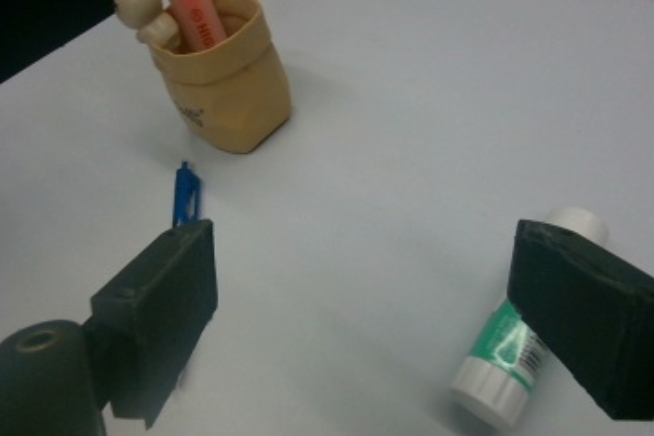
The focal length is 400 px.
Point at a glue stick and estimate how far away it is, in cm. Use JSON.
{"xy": [495, 382], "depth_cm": 13.6}
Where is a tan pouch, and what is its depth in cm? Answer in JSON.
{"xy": [226, 80], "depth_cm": 22.4}
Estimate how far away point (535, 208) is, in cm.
19.9
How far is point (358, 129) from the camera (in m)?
0.26
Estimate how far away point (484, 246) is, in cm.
19.4
